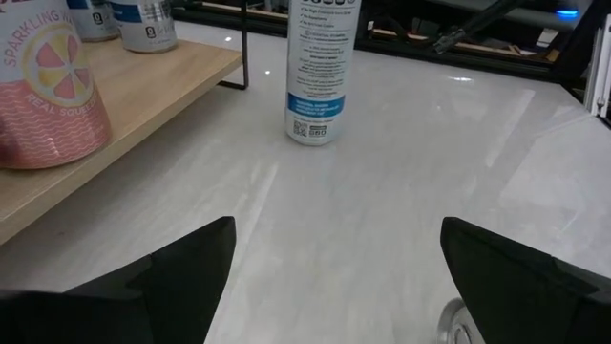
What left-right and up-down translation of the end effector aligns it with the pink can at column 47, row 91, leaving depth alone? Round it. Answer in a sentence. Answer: To center the pink can at column 47, row 91 on the tool axis, the gripper moves 0.14 metres to the left and 0.04 metres up.
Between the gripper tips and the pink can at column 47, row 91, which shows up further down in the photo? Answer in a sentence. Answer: The gripper tips are further down in the photo.
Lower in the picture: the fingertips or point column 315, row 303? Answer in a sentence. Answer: In the picture, point column 315, row 303 appears lower than the fingertips.
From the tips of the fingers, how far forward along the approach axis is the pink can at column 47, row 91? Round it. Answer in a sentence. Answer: The axial distance from the jaws to the pink can at column 47, row 91 is 0.06 metres.
